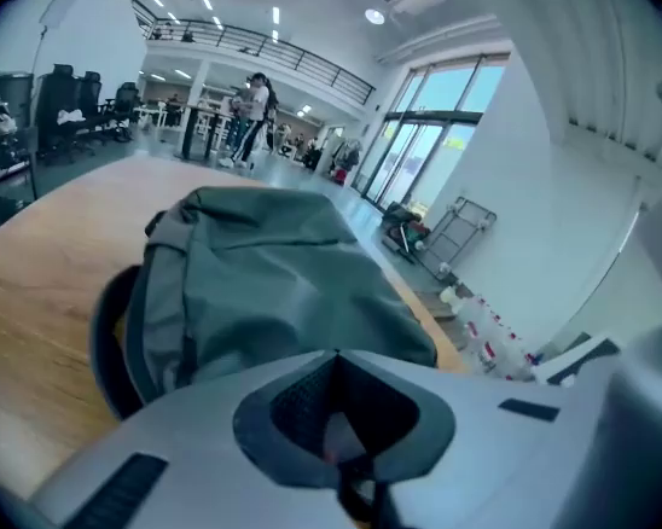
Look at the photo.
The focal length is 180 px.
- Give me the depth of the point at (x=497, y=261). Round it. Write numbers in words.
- six feet
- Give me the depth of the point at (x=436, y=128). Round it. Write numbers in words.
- ten feet
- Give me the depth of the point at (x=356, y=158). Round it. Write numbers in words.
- seventeen feet
